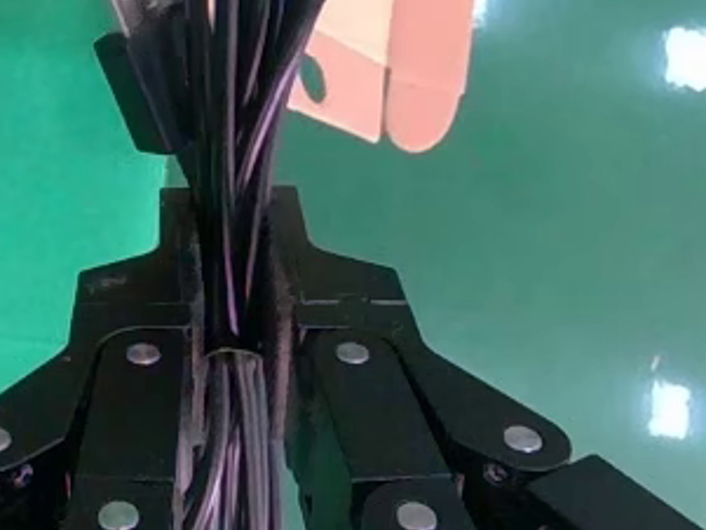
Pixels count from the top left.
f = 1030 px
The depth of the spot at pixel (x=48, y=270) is 40.6 centimeters.
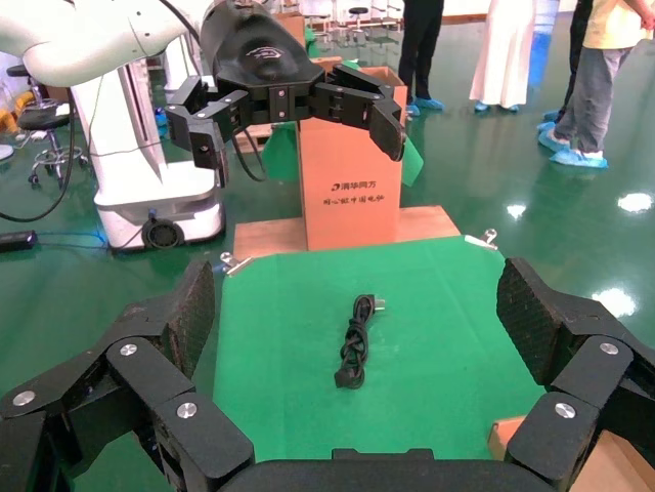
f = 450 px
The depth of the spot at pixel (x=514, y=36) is 331.9 centimeters.
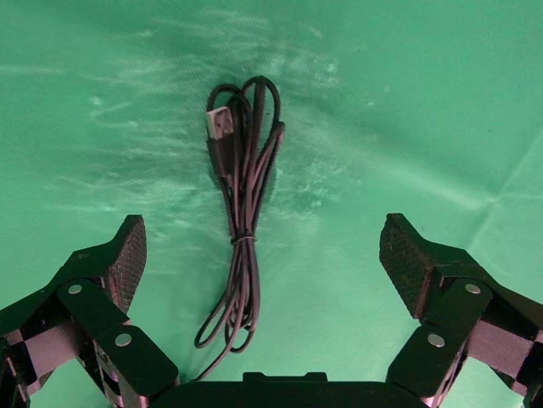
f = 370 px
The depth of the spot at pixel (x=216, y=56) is 16.3 centimeters.
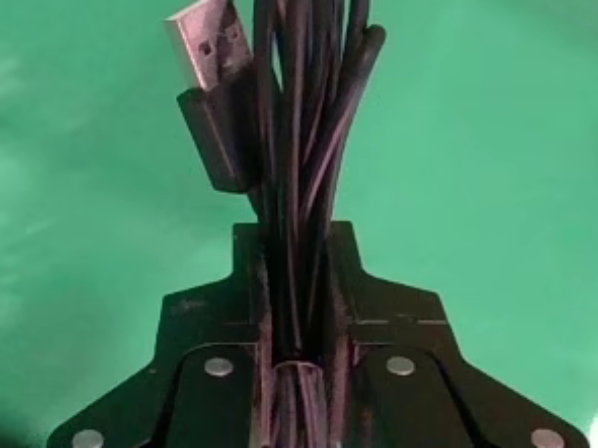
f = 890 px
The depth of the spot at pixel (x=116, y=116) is 29.9 centimeters.
